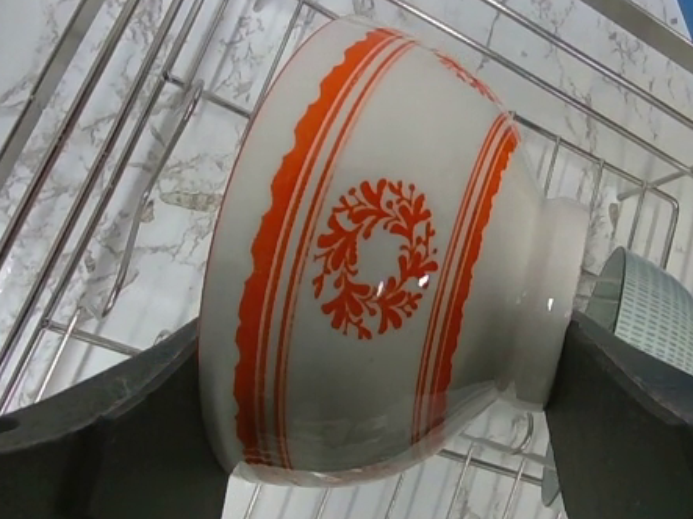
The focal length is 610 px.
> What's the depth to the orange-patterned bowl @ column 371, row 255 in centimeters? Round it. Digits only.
10
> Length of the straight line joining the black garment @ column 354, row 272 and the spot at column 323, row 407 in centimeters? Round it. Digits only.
Black garment not visible
